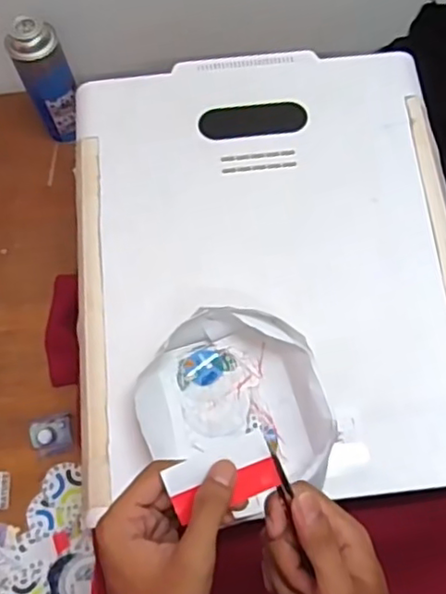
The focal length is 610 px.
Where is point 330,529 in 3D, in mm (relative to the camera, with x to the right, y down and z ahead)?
(67, 147, 376)

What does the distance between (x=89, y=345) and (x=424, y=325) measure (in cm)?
33.5

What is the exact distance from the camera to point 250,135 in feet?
2.285

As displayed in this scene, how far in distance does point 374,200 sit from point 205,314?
0.233 meters

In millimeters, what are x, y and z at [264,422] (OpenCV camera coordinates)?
(39, 118, 567)

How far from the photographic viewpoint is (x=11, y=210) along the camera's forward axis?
2.893 ft

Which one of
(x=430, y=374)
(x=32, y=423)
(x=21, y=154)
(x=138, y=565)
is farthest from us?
(x=21, y=154)

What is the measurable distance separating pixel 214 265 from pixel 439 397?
26.3 cm

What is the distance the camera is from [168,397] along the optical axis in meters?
0.583

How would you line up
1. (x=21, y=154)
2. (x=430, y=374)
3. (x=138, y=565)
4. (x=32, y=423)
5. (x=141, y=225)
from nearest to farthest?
1. (x=138, y=565)
2. (x=430, y=374)
3. (x=141, y=225)
4. (x=32, y=423)
5. (x=21, y=154)

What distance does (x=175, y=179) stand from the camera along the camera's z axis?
0.682 meters

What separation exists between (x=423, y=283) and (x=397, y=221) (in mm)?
75

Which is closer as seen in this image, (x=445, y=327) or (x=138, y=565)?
(x=138, y=565)

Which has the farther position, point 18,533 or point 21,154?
point 21,154

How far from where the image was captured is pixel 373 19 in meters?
0.933

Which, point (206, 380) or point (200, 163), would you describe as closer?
point (206, 380)

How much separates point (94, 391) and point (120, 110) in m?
0.327

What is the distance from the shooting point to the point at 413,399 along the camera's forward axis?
1.907 ft

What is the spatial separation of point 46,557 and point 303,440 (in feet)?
1.105

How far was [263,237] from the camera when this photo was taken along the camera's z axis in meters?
0.656

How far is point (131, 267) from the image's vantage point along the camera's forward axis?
0.644 m

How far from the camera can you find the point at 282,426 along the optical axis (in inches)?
22.14

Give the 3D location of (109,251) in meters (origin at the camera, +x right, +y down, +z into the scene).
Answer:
(-0.118, -0.047, 0.650)
